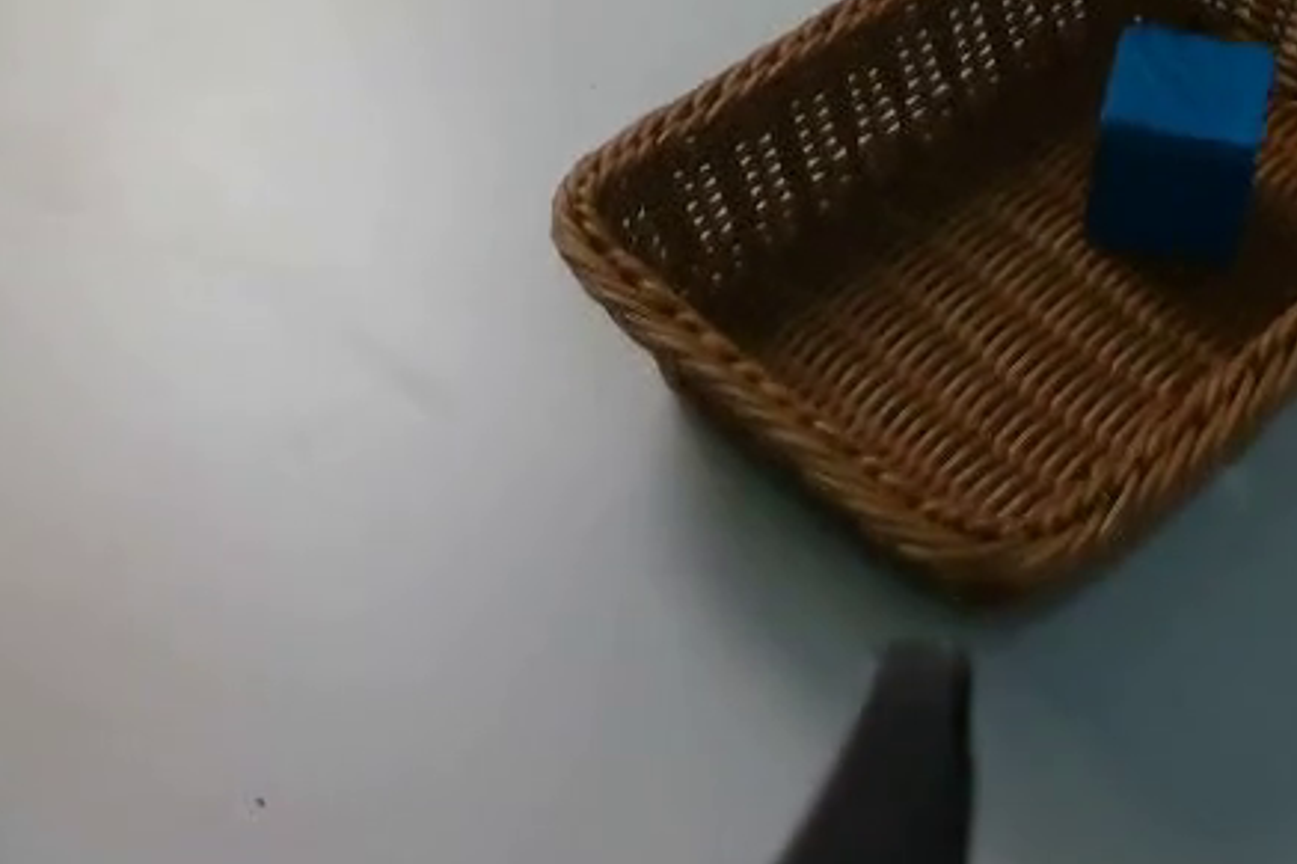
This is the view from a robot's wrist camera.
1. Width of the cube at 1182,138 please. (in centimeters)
4.7 cm
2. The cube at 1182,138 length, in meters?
0.070 m
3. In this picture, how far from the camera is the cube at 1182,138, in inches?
21.3 in
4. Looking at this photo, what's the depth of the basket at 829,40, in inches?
22.2 in
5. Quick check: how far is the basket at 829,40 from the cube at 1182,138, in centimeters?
11.4 cm
